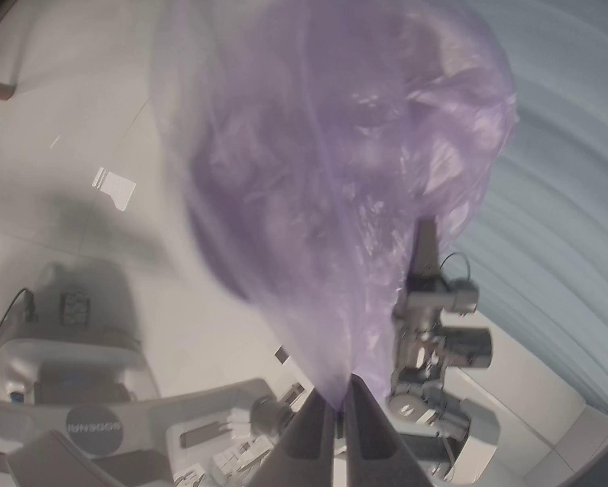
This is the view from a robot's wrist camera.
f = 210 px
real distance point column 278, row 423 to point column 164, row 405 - 21.0cm.
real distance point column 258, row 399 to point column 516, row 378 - 230.9cm.
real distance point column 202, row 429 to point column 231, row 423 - 7.4cm.
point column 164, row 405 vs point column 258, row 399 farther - Point column 258, row 399.
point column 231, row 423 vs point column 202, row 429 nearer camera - Point column 202, row 429.
